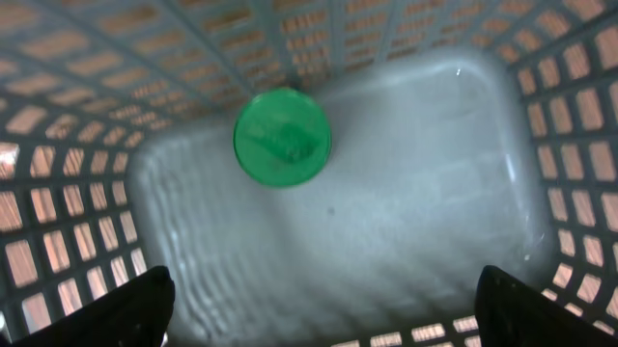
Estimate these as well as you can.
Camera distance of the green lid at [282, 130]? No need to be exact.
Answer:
21 cm
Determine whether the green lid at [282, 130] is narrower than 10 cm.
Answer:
yes
